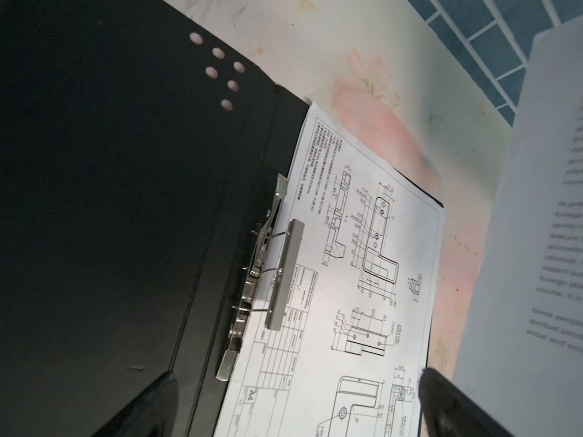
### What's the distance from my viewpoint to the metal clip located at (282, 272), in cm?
Looks like 16.1 cm.

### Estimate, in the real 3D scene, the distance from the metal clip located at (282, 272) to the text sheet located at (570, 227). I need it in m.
Roughly 0.187 m in a straight line.

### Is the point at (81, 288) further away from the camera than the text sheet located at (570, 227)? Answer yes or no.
no

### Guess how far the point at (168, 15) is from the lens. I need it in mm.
I'd say 170 mm.

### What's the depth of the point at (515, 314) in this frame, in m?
Maybe 0.159 m.

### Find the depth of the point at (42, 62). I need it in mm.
About 133 mm from the camera.

